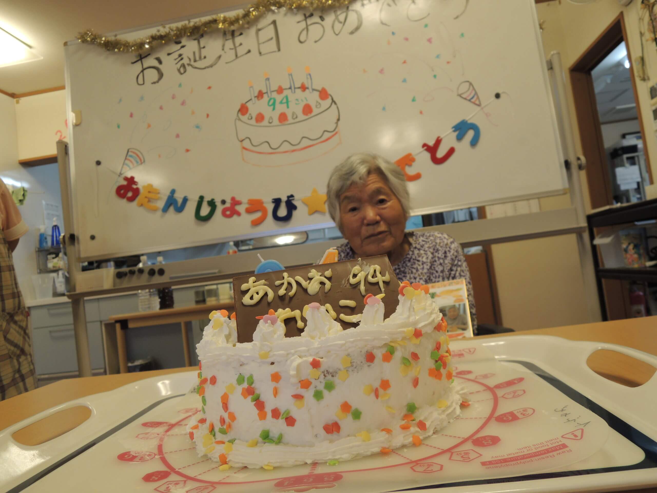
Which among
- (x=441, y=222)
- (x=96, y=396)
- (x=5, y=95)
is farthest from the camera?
(x=5, y=95)

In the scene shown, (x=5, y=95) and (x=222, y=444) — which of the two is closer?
(x=222, y=444)

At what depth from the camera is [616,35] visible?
3.07 meters

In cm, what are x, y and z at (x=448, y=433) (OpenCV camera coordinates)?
(20, 31, 72)

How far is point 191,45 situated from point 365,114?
1.10 metres

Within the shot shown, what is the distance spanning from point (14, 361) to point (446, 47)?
8.15 feet

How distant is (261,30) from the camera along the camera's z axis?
2.43m

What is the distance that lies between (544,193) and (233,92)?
5.60ft

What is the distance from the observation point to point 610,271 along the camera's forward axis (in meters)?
2.63

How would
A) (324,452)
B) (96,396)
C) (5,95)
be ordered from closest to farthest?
(324,452), (96,396), (5,95)

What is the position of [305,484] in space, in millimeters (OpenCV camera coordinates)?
(-31, 309, 572)

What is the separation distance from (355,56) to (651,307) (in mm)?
2969

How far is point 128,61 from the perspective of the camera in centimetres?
257

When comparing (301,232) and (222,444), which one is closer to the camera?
(222,444)

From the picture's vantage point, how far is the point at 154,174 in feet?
8.12

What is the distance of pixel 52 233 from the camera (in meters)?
5.07

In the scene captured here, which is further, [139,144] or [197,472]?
[139,144]

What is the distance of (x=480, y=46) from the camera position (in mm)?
2215

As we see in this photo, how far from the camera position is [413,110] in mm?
2248

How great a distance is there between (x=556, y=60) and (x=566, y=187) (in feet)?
2.04

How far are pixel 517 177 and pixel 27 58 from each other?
440cm

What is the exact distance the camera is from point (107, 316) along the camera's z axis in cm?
450

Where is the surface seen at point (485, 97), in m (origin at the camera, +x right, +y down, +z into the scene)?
(0.78, -0.74, 2.20)
